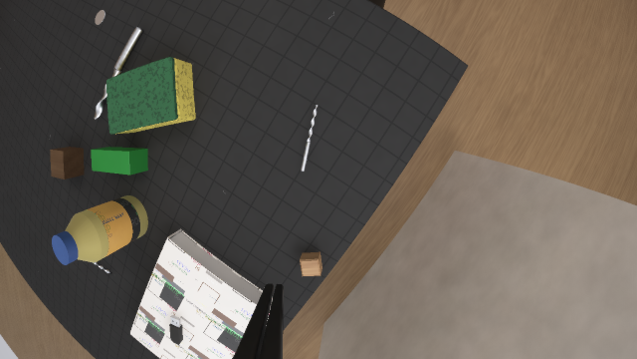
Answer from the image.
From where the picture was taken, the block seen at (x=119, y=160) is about 25.4 cm away.
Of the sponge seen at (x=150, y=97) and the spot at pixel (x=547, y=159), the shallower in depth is the sponge seen at (x=150, y=97).
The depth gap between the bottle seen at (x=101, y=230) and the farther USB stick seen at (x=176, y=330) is 5.7 cm.
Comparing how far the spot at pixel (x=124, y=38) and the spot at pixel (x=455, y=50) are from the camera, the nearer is the spot at pixel (x=124, y=38).
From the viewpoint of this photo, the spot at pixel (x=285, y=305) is 29.5 cm away.
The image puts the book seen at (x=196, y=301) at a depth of 27.8 cm.
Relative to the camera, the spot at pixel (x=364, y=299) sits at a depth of 80.2 cm.
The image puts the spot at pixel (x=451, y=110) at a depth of 81.0 cm.
